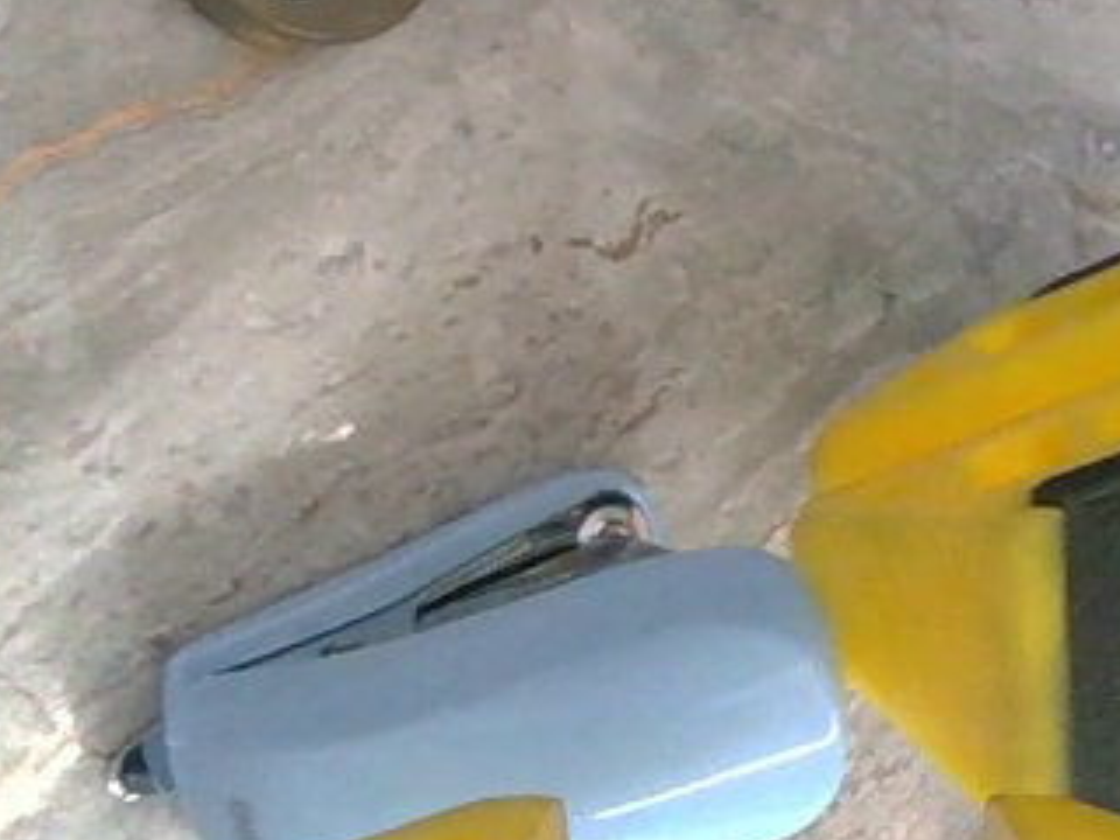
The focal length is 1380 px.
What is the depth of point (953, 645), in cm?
12.4
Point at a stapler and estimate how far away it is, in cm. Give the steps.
Position in the image: (523, 652)
Opposite edges: (112, 786), (822, 625)
Size in the image = sqrt((822 - 112)**2 + (786 - 625)**2) = 728 px
Physical size ~ 6.9 cm
Distance = focal length * physical size / size in the image = 1380 * 6.9 / 728 = 13.1 cm
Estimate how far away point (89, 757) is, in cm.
12.8
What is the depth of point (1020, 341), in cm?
16.5
